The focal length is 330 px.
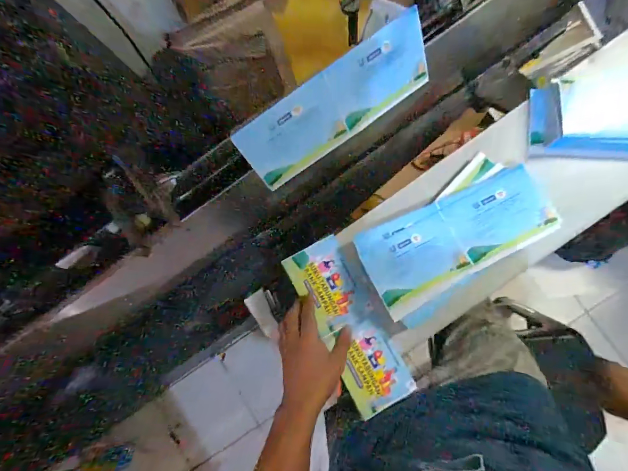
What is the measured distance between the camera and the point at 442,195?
0.56 meters

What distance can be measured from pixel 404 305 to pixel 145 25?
838mm

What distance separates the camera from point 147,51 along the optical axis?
0.84m

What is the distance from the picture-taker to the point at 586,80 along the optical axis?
2.098 feet

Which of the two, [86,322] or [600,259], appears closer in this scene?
[86,322]

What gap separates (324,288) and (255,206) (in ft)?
0.63

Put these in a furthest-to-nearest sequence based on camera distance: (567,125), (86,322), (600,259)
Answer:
1. (600,259)
2. (567,125)
3. (86,322)

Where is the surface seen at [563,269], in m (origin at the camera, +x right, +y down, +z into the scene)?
(0.878, 0.119, 1.140)

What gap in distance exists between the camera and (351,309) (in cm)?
58.7

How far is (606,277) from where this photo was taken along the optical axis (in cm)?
112.5

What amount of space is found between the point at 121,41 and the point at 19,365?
621 mm

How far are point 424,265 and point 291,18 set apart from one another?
0.82 m

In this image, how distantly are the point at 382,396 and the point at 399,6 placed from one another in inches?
39.31

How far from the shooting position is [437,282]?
1.755 feet

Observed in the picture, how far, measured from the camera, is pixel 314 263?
600 mm

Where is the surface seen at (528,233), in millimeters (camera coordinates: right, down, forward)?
(339, -3, 515)

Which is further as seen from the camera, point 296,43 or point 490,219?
point 296,43

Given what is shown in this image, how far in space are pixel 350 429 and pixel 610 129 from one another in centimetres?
75.0

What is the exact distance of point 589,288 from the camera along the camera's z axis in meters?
1.13

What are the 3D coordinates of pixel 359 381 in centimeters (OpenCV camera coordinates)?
(7.9, 25.0, 56.4)

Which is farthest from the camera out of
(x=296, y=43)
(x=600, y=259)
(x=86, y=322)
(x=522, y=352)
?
(x=600, y=259)

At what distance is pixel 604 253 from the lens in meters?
1.12

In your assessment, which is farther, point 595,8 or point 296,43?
point 595,8
